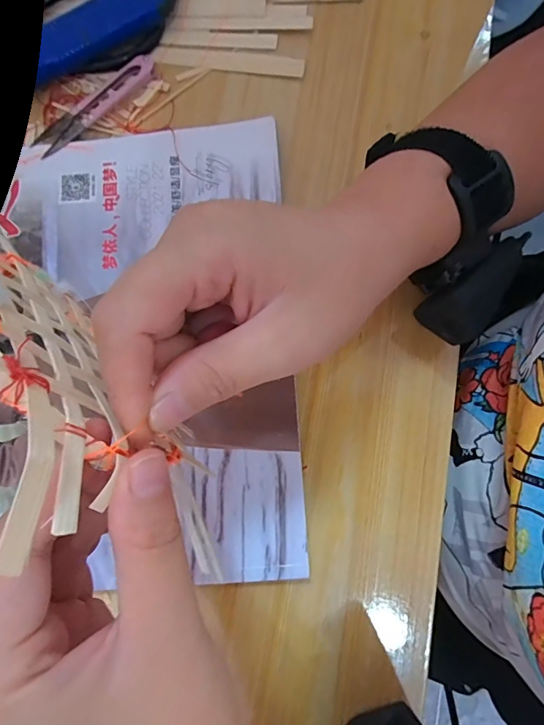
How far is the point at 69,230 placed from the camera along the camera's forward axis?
0.28 metres

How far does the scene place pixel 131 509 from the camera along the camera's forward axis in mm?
126

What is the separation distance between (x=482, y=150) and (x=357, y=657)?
270 mm

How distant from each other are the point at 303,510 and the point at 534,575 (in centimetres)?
11.5

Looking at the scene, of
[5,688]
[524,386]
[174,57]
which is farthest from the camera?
[174,57]

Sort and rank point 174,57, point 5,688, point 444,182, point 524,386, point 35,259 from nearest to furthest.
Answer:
1. point 5,688
2. point 444,182
3. point 524,386
4. point 35,259
5. point 174,57

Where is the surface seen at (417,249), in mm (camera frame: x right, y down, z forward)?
(61, -48, 178)

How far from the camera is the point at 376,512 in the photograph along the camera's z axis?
24.8cm

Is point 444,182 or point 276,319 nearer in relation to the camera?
point 276,319

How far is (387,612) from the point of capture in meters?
0.24

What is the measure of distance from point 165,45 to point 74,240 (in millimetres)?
160

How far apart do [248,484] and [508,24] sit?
0.77m

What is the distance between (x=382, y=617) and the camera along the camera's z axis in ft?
0.78

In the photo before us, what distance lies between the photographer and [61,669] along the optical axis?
11.2 centimetres

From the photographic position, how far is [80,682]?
0.369 ft

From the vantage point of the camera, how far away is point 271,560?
0.774 feet

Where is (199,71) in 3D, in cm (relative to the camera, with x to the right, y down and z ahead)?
(-5.2, -20.9, 30.3)

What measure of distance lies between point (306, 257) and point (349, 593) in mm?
197

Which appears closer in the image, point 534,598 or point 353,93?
point 534,598

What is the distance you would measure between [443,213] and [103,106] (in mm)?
249

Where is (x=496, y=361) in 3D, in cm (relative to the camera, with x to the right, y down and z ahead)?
(15.9, -0.1, 30.0)

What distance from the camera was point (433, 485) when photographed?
25.0 centimetres
